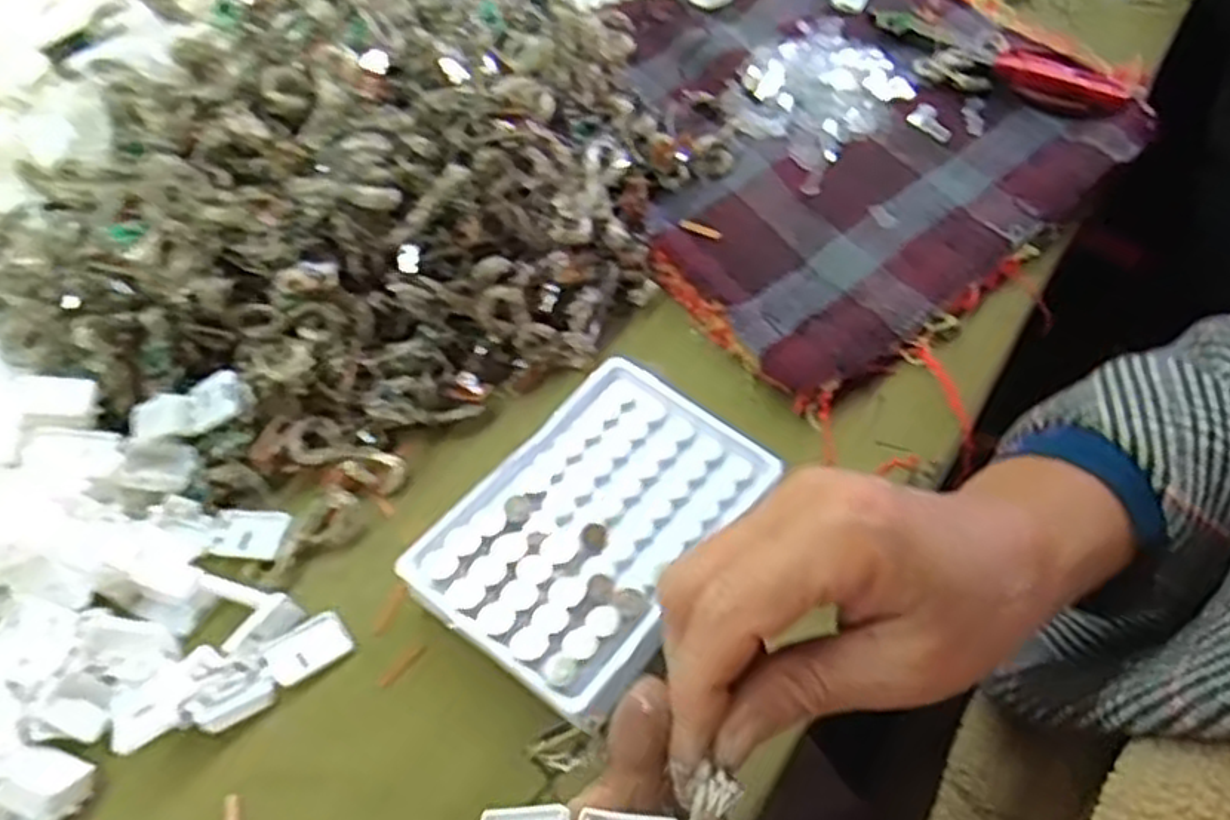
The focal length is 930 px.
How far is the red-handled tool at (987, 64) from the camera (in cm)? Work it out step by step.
Edges: (875, 27), (1135, 95)
True size across the view ≈ 16.8 cm
Size in the image = sqrt((1135 - 875)^2 + (95 - 27)^2) = 269 px
Distance from the camera = focal length * true size / size in the image = 930 * 16.8 / 269 = 58.1 cm
